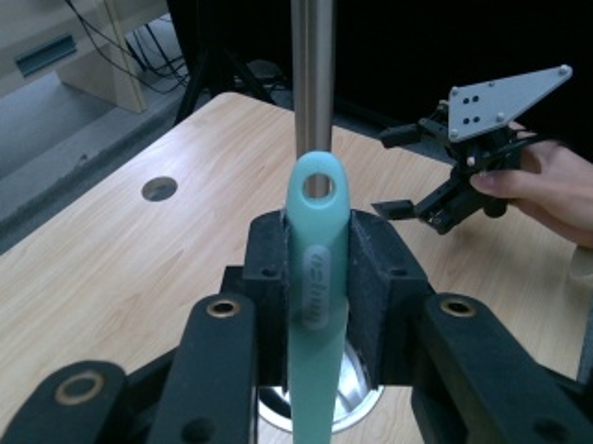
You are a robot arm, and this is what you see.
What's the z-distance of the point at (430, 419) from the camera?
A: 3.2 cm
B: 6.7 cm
B
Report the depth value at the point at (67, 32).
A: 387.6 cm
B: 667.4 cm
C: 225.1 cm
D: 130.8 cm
D
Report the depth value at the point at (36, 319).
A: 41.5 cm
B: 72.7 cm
A
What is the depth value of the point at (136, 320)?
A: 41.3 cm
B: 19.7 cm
A
